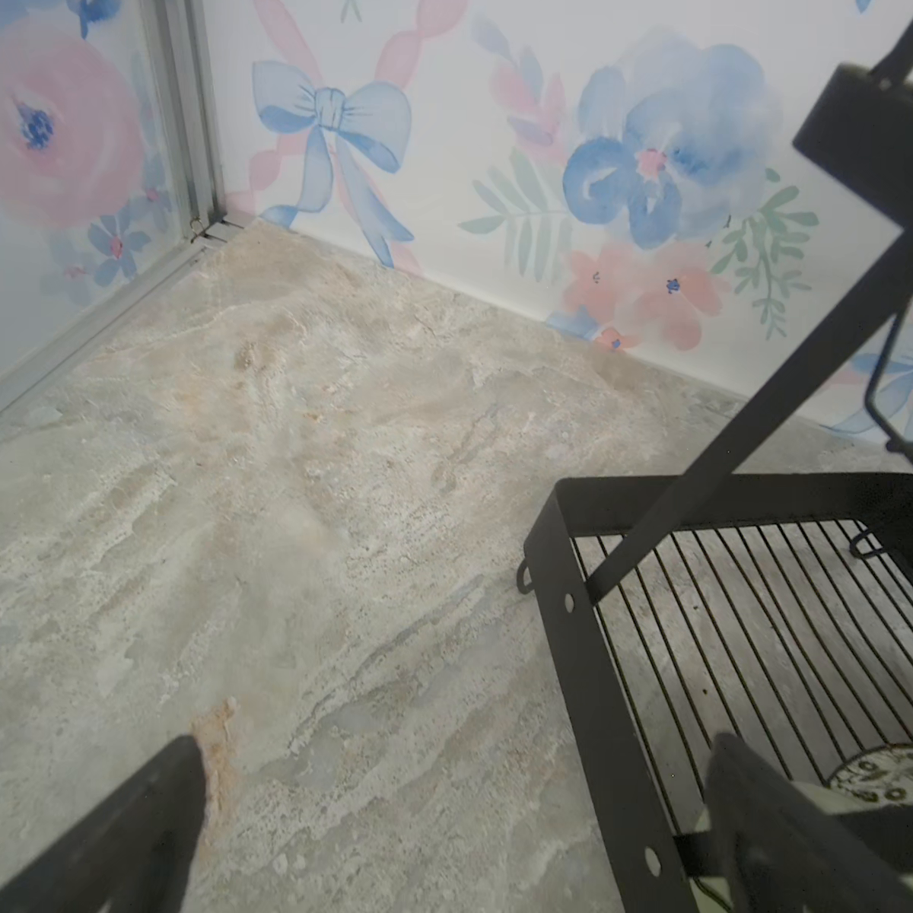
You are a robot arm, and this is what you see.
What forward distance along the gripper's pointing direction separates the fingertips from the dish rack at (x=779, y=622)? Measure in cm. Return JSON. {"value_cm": 18.5}
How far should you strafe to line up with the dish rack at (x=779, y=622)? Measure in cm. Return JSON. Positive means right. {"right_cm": 20.9}
